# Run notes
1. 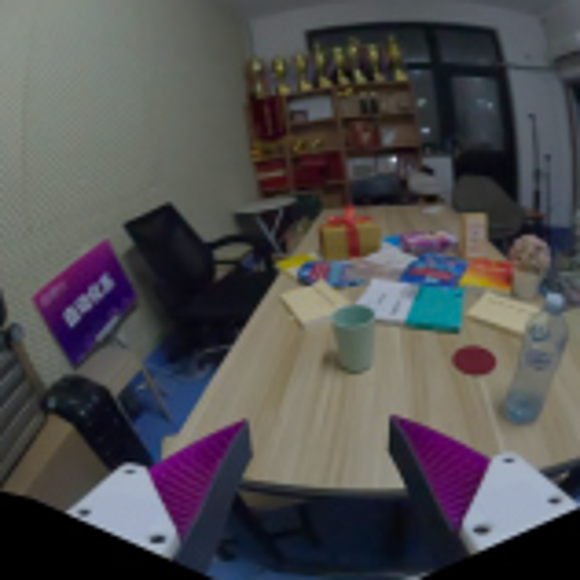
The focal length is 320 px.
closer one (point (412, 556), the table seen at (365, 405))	the table seen at (365, 405)
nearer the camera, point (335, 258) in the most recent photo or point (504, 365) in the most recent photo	point (504, 365) in the most recent photo
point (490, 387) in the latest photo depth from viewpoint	46.8 centimetres
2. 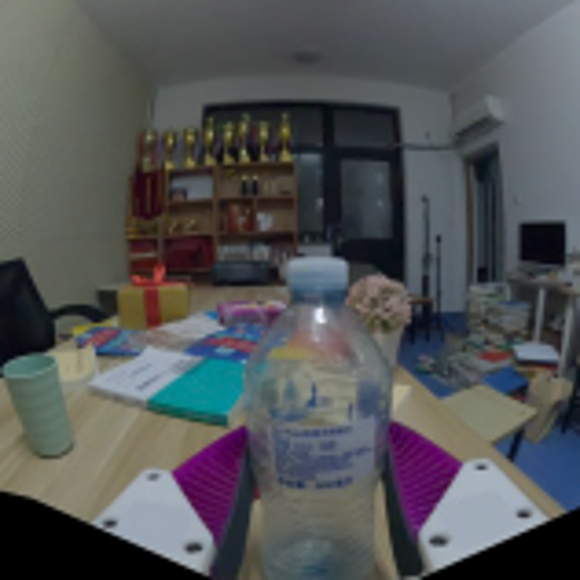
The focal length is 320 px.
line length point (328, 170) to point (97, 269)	265.9 centimetres
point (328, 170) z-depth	349.2 centimetres
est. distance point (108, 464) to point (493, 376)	190.4 centimetres
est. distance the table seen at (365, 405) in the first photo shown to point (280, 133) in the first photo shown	334.6 centimetres
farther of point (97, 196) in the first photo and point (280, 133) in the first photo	point (280, 133) in the first photo
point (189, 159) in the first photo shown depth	228.9 centimetres
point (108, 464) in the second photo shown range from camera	26.4 centimetres
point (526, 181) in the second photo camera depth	223.6 centimetres
